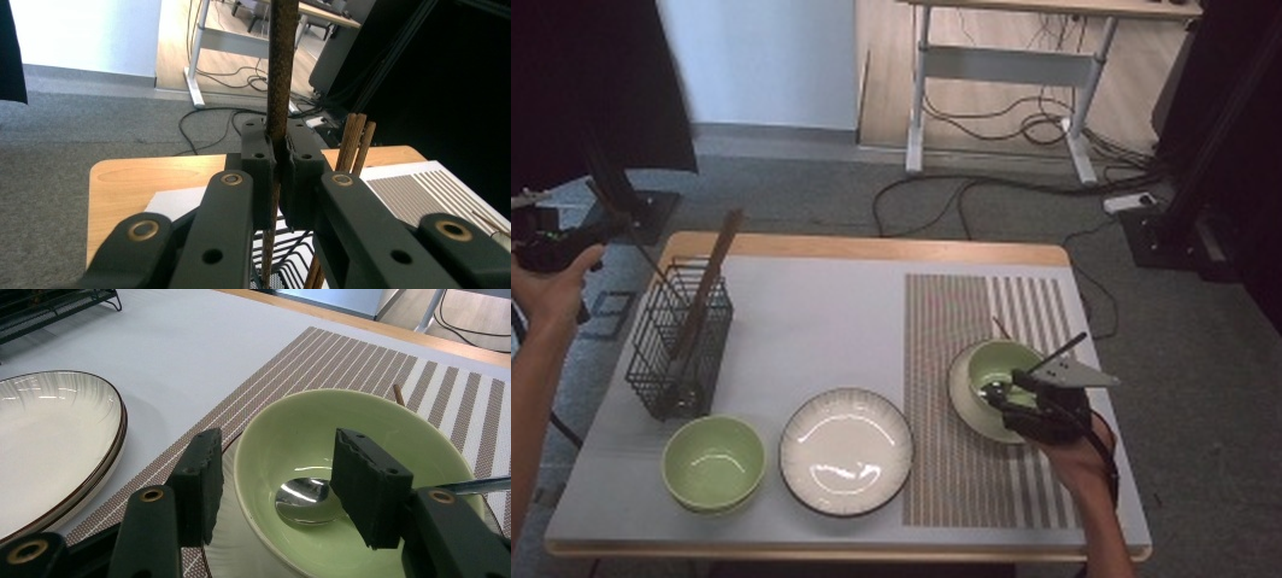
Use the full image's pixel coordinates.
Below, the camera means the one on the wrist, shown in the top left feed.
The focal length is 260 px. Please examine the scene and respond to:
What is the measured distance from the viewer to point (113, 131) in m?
1.289

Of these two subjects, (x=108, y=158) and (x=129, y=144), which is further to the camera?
(x=129, y=144)

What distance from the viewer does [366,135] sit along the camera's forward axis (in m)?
0.217

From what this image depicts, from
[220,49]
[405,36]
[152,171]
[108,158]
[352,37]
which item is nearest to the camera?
[152,171]

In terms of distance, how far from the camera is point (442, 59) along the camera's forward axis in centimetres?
138.9

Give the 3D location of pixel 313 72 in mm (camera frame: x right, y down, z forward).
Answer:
(530, -645, 2355)

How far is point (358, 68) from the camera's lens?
179.9 centimetres

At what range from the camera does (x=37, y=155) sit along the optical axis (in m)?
1.058

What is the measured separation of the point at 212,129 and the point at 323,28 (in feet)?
10.847

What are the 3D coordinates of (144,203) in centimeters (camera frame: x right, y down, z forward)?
(-14.5, 7.8, 34.4)

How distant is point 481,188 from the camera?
4.129 ft

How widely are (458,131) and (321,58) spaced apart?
122.1 centimetres

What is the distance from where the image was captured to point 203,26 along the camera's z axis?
1659 mm

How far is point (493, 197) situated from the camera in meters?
1.218

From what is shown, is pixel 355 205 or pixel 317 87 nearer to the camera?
pixel 355 205

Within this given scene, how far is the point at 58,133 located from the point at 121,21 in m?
0.654

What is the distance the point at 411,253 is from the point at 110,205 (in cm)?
35.3

